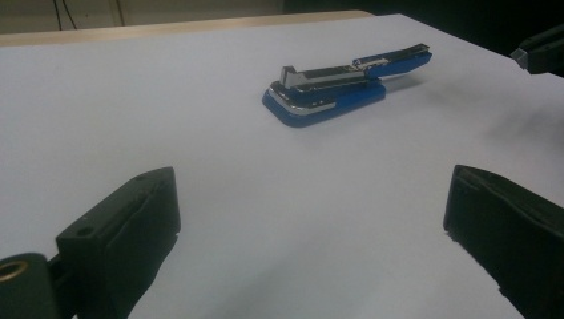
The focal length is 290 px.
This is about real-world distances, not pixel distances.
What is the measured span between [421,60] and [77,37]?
430 mm

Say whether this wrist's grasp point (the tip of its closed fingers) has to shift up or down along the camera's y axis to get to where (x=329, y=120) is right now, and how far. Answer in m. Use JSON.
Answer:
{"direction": "up", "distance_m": 0.044}

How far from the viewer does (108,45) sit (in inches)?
12.53

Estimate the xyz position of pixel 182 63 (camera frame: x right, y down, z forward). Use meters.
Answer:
(-0.108, -0.105, 0.314)

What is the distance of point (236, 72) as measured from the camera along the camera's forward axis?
0.32m

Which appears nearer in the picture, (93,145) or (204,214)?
(204,214)

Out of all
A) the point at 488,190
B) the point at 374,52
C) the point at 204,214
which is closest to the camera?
the point at 488,190

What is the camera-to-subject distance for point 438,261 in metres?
0.17

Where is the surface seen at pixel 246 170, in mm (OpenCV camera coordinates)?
(-26, 8, 208)

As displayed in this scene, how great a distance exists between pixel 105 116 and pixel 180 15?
1411mm

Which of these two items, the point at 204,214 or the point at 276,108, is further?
the point at 276,108

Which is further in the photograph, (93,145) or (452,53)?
(452,53)

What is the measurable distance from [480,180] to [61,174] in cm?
22.1

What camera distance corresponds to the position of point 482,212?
7.6cm

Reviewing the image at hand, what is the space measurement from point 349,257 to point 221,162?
0.354 feet

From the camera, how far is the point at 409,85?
35.1 centimetres

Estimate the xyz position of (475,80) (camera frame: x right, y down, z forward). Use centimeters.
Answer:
(26.5, -10.9, 39.4)

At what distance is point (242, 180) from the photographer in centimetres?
20.1

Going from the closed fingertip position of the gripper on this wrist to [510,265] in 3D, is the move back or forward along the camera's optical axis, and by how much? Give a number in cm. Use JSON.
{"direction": "back", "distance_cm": 4.4}

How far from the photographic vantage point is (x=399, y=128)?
0.912 feet

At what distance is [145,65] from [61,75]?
0.07 meters

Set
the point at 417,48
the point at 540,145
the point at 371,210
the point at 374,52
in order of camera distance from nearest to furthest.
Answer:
the point at 371,210 → the point at 540,145 → the point at 417,48 → the point at 374,52

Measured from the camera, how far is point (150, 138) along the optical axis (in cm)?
21.9

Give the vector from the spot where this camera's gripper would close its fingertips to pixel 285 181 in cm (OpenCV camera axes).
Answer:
(-0.7, 0.8, 9.2)

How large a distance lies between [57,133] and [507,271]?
0.26m

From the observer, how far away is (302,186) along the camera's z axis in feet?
0.67

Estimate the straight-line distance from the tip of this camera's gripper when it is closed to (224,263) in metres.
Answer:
0.08
